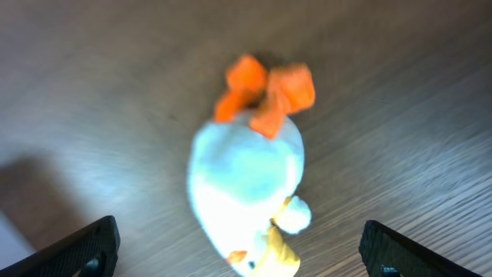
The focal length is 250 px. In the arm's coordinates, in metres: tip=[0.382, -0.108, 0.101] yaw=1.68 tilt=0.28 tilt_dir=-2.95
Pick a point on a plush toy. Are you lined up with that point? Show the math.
Plush toy: pixel (247, 158)
Where the gripper would land: (246, 178)
Gap right in the picture ≈ -0.001 m
Gap up in the picture ≈ 0.012 m
Picture right, in the arm's axes = (cos(yaw), sin(yaw)) = (cos(1.68), sin(1.68)) = (-0.109, 0.994)
Picture up, in the arm's axes = (-sin(yaw), cos(yaw)) = (-0.994, -0.109)
Move = gap right × picture right + gap up × picture up = -0.001 × (-0.109, 0.994) + 0.012 × (-0.994, -0.109) = (-0.012, -0.002) m
Target = tip + move = (0.382, -0.108) + (-0.012, -0.002) = (0.370, -0.110) m
Length of the move = √((-0.012)² + (-0.002)²) = 0.012 m
Lined up (within 0.02 m)? 0.012 < 0.02, so yes
